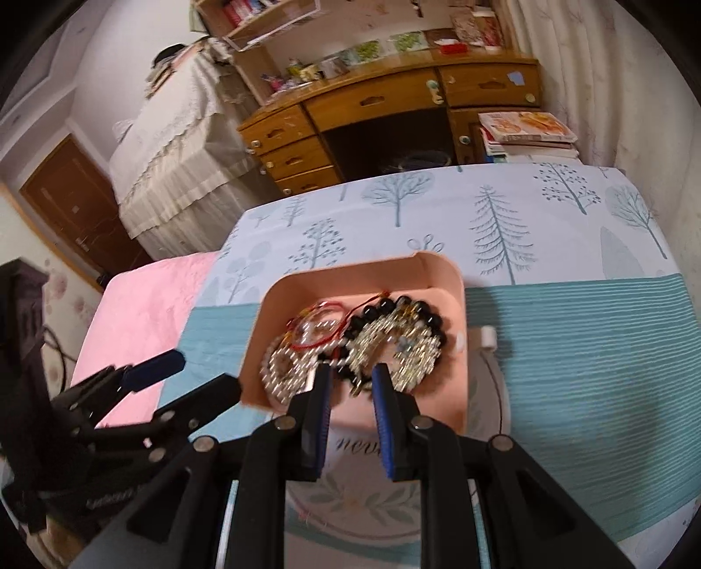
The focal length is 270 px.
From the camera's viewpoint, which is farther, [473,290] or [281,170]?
[281,170]

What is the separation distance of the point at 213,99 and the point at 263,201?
24.07 inches

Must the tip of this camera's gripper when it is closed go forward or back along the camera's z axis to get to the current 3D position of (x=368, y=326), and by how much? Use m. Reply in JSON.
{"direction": "forward", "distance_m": 0.097}

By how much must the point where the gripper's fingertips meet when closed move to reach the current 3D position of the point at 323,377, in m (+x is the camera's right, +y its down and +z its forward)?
(-0.013, -0.005, -0.020)

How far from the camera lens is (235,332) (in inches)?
12.07

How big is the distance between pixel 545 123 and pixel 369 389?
79.0 cm

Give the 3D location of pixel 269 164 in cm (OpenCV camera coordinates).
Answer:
(-37.5, -62.8, 107.0)

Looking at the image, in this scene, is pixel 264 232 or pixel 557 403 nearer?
pixel 557 403

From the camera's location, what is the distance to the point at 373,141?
1161mm

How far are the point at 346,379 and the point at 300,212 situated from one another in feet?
0.902

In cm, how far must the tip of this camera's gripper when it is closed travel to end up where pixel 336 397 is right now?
9.5

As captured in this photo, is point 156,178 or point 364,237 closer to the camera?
point 364,237

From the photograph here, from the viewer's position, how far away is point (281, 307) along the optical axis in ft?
0.841

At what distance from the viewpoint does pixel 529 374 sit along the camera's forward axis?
16.3 cm

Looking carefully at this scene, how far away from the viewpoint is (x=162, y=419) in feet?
0.292

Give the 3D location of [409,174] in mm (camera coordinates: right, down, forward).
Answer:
(81, -177, 339)

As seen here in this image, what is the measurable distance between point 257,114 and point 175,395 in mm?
1142

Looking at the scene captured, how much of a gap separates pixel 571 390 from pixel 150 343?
3.010 feet

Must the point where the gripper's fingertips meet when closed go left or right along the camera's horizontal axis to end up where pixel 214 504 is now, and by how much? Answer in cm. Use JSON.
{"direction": "left", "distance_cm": 3.8}

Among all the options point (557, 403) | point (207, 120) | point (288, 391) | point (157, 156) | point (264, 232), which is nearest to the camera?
point (557, 403)

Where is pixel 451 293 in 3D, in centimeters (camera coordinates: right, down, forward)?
(8.4, -0.7, 21.6)

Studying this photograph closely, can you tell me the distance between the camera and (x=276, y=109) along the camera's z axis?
813 mm

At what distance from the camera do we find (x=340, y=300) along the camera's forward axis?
26.4 cm

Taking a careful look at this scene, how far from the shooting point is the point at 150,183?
3.916 ft

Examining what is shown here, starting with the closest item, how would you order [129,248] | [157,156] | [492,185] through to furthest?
[492,185] < [157,156] < [129,248]

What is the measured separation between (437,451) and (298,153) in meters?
1.174

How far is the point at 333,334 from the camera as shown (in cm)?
21.4
